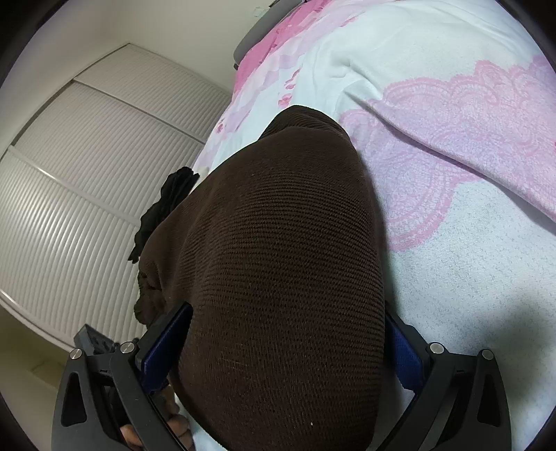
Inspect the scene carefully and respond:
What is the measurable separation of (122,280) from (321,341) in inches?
54.31

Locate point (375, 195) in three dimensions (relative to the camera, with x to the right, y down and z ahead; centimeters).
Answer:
(5.5, -2.5, 11.4)

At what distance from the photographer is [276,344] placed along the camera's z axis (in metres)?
0.060

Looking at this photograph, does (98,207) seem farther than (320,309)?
Yes

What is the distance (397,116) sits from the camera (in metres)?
0.110

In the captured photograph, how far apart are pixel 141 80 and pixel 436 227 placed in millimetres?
2457

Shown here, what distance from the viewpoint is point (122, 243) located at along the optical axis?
1.069 metres

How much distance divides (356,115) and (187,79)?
2505 mm

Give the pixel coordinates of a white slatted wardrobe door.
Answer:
(87,173)

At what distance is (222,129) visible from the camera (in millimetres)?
698

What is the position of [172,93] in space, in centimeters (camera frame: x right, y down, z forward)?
(-107.0, -143.1, 154.5)

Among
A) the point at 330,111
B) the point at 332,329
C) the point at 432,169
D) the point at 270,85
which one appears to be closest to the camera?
the point at 332,329

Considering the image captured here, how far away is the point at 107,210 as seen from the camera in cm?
104.3

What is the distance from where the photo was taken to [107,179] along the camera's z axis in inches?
42.12

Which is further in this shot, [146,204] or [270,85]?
[146,204]

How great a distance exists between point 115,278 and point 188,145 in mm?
1214

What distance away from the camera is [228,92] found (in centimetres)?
203.5

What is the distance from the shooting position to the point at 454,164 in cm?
7.7
